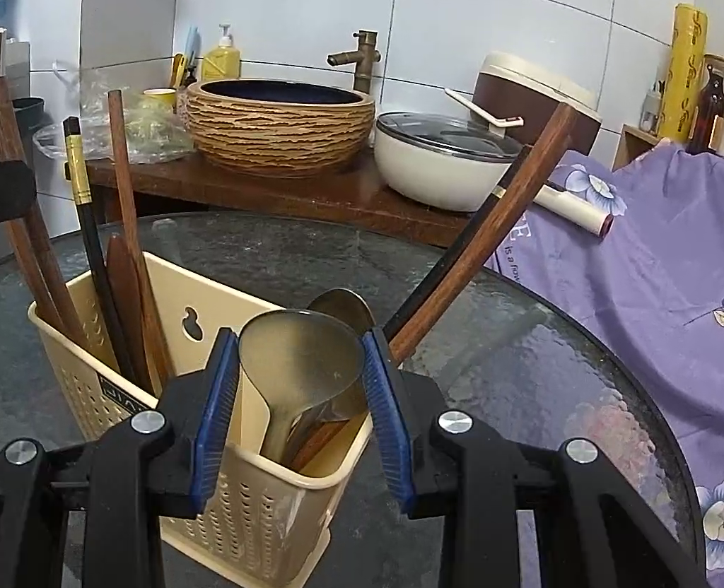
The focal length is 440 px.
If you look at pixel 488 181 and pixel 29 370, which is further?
pixel 488 181

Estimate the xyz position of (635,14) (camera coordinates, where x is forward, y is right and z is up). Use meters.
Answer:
(0.828, 0.792, 0.699)

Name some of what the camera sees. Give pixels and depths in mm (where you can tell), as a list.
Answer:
- cream perforated utensil holder (242, 507): 141 mm
- round glass table (511, 372)
- metal spoon (299, 379): 131 mm

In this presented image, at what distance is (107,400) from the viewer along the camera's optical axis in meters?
0.143

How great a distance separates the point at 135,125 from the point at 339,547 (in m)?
0.806

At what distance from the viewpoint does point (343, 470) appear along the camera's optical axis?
12.0 centimetres

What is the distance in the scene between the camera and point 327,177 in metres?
0.809

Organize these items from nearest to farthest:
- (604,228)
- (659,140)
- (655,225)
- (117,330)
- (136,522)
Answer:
(136,522) → (117,330) → (604,228) → (655,225) → (659,140)

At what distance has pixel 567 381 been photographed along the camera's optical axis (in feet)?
1.345

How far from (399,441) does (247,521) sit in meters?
0.101

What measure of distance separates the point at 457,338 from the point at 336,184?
0.439 metres

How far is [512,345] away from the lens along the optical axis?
0.454m

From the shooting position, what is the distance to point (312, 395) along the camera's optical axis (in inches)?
5.10

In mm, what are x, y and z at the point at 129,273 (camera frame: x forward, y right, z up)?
(184, -108, 7)

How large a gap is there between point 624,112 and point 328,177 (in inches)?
34.25

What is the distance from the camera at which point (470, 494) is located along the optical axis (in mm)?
66

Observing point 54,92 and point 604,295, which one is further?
point 54,92

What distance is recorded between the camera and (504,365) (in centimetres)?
42.2
